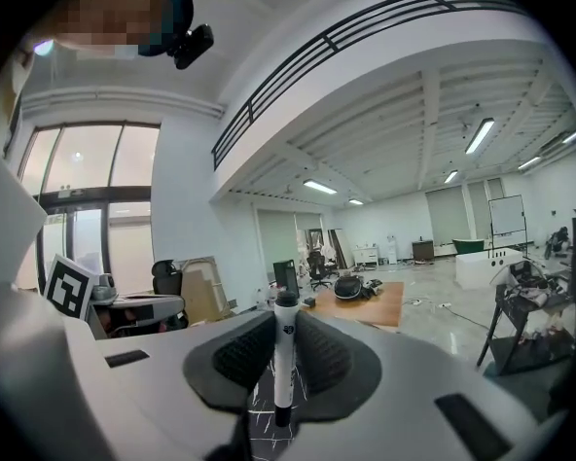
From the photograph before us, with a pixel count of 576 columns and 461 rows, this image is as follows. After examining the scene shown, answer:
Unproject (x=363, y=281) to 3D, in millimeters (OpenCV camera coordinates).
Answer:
(966, 643, 1696)

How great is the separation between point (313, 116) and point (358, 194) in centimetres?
427.8

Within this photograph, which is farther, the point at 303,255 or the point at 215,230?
the point at 303,255

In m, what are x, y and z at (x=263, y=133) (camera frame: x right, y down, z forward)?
(-0.302, -1.207, 1.648)

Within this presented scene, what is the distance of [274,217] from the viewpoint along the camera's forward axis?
465.2cm

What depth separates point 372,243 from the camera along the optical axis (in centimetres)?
586.3

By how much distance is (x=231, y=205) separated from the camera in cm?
350.2

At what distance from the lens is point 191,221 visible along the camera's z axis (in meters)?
2.757

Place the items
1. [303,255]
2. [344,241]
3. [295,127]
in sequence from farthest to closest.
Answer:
[344,241] → [303,255] → [295,127]

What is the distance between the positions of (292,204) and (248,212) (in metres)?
1.820

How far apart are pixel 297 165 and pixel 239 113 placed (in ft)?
4.851

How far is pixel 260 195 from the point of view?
13.683 ft

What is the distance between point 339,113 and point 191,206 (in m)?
3.122

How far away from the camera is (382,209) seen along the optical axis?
18.128ft

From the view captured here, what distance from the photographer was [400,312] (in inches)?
38.79

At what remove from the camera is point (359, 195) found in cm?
500.6

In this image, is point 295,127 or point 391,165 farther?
point 391,165

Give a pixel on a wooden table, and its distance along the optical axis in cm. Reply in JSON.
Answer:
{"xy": [370, 303], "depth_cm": 129.5}
